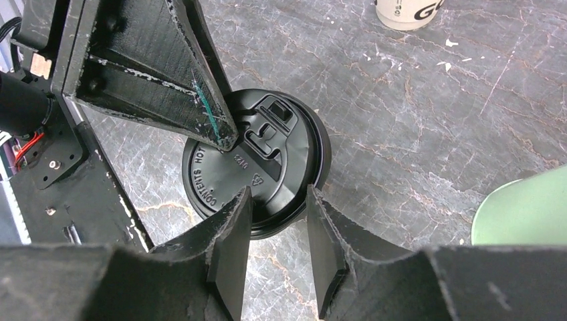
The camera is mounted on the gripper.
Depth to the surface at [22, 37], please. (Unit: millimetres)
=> 119 millimeters
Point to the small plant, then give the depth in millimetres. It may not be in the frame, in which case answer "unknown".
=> unknown
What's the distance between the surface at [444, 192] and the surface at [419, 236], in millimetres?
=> 43 millimeters
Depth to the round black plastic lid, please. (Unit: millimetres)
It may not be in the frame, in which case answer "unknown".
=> 158 millimeters
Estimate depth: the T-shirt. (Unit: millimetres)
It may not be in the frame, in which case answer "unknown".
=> unknown
